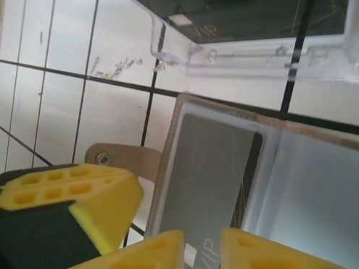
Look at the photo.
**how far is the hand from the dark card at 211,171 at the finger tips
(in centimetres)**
6.1cm

